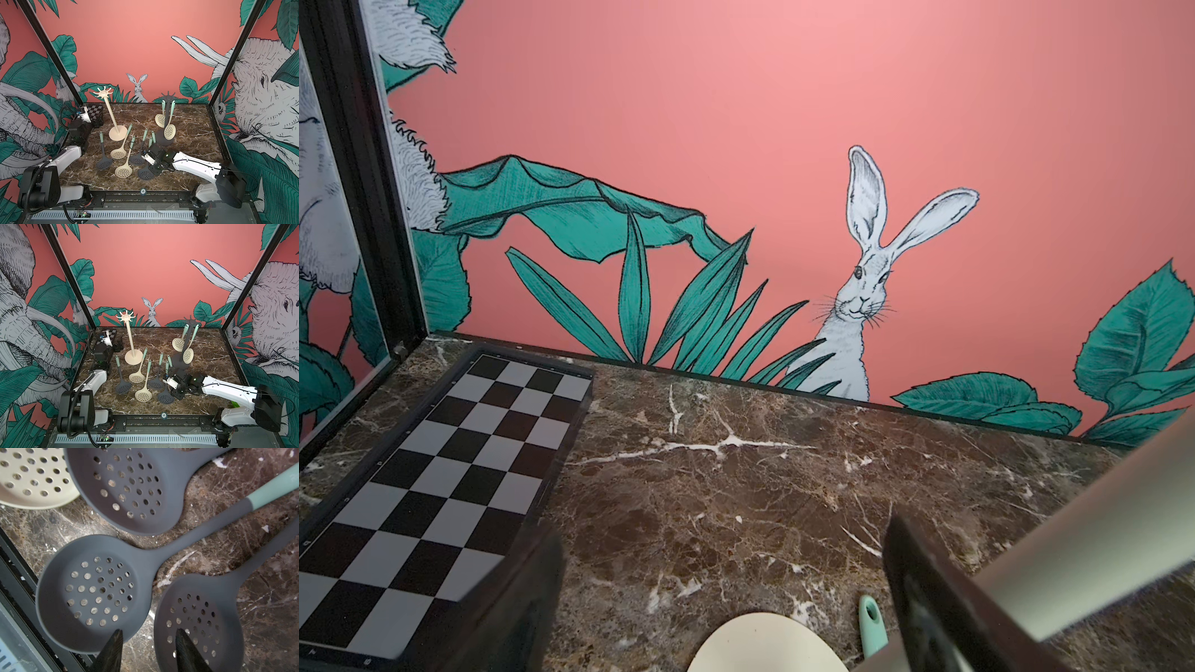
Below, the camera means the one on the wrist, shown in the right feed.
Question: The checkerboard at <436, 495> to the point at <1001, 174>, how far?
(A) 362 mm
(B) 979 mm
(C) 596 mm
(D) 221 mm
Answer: C

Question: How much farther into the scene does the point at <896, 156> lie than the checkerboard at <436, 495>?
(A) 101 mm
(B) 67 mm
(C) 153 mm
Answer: C

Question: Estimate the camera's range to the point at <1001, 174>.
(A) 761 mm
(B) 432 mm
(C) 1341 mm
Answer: B

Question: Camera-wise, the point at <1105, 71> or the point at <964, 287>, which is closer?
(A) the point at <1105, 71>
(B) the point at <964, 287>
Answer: A

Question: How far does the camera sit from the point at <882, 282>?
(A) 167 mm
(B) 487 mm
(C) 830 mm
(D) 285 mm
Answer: B

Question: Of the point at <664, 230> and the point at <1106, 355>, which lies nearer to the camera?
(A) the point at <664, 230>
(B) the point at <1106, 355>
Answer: A

